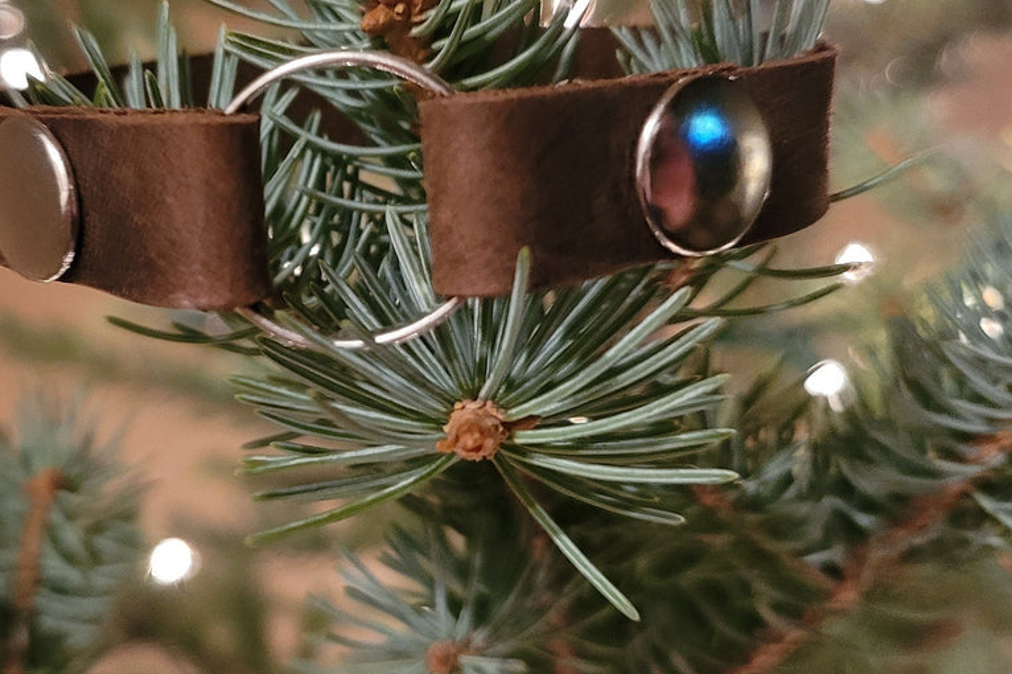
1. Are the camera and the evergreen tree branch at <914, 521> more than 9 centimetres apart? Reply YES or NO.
YES
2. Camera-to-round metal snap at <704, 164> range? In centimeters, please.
10.1
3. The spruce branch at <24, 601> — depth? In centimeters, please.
17.3
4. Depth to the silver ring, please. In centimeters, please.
10.9
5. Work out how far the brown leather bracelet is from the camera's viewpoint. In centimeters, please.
10.2
